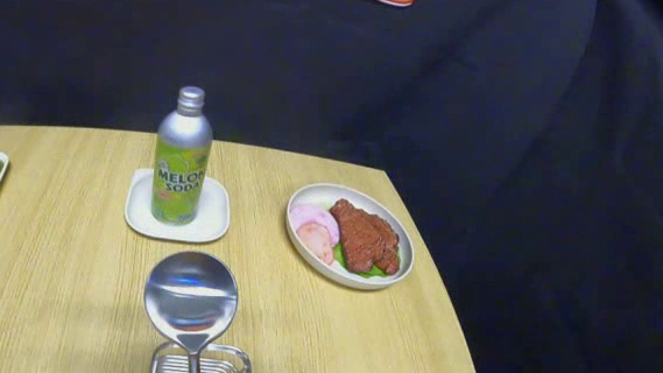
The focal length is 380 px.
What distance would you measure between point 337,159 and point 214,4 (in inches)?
17.73

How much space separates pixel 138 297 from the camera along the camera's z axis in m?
0.354

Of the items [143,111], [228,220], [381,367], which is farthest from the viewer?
[143,111]

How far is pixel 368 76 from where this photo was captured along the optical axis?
71.8 cm

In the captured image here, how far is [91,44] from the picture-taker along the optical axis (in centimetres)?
55.6

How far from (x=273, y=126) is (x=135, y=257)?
0.451m

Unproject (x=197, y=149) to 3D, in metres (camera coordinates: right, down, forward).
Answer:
(-0.141, -0.049, 0.397)

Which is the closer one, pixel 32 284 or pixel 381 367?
pixel 32 284

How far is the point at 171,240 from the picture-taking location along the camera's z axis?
0.444 metres

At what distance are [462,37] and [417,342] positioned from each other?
62.6cm

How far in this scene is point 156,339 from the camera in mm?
320

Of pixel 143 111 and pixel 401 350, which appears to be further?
pixel 143 111

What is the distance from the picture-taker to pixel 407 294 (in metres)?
0.509

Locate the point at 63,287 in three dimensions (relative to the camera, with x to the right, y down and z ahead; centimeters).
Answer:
(-28.6, 11.8, 32.4)

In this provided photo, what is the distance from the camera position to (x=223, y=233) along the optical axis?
1.542ft

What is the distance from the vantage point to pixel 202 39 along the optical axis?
60.7cm

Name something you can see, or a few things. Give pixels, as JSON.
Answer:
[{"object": "spoon", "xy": [192, 298]}]

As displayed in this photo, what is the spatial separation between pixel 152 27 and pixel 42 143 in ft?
1.016
